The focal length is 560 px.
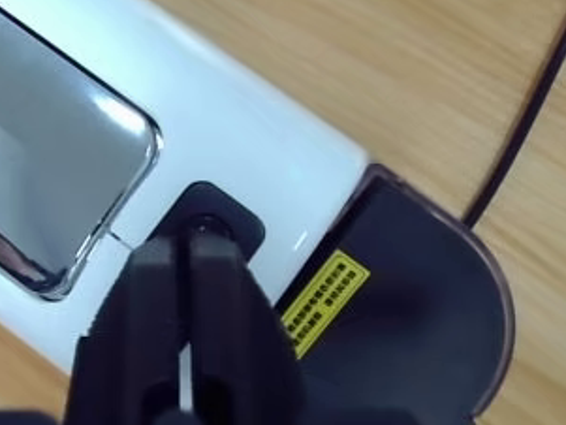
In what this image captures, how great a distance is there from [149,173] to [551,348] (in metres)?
0.29

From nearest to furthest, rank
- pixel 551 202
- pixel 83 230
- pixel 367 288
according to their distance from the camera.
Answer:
pixel 83 230 < pixel 367 288 < pixel 551 202

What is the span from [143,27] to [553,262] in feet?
0.93

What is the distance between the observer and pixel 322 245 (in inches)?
6.68

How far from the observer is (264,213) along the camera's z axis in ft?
0.41

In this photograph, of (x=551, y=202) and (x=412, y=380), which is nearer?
(x=412, y=380)

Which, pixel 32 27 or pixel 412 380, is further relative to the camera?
pixel 412 380

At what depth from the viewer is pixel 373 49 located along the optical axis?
33.9 centimetres

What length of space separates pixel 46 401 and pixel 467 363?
279mm

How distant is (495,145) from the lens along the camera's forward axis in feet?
1.11

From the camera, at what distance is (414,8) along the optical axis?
33.9cm

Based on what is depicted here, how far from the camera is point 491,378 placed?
0.564 ft

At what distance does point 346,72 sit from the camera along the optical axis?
33.9 cm

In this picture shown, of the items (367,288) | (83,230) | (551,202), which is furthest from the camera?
(551,202)

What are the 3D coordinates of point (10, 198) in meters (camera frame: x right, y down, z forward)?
(-0.060, -0.004, 0.118)

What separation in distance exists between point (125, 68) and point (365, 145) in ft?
0.75

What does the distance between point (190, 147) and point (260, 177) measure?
17 mm

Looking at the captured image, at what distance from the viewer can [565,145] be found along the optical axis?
0.34 metres

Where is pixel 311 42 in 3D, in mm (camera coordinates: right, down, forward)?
(14, -95, 339)

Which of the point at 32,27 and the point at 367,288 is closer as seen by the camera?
the point at 32,27

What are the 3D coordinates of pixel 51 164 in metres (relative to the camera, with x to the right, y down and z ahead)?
(-0.050, -0.011, 0.118)

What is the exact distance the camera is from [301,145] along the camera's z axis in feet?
0.43

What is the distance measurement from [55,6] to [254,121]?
0.05m
